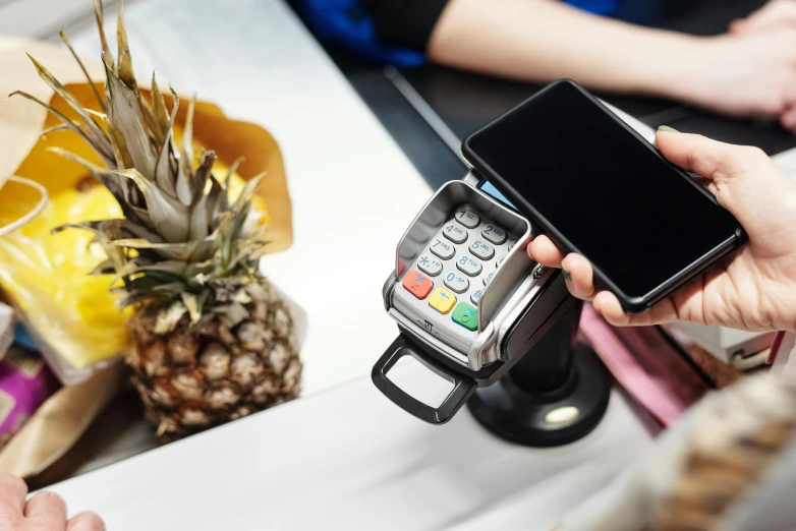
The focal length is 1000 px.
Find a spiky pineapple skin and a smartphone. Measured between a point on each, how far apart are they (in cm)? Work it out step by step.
Spiky pineapple skin: at (214, 365), depth ≈ 63.9 cm
Smartphone: at (603, 193), depth ≈ 56.3 cm
Offset in the image plane ≈ 25.6 cm
Depth offset = 63.9 - 56.3 = 7.6 cm
Distance = sqrt(offset in the image plane^2 + depth offset^2) = sqrt(25.6^2 + 7.6^2) = 26.7 cm
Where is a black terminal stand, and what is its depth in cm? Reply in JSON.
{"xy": [548, 388], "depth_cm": 65.9}
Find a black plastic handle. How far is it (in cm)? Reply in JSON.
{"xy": [410, 401], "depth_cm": 57.2}
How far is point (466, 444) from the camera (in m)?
0.66
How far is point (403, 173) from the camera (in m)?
0.83
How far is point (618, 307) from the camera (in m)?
0.53
